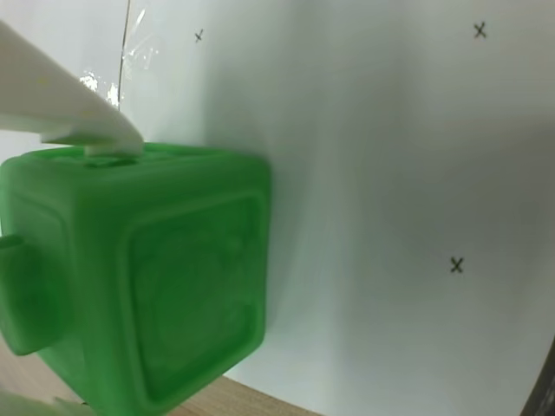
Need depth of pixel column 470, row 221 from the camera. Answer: Around 12.9 centimeters.
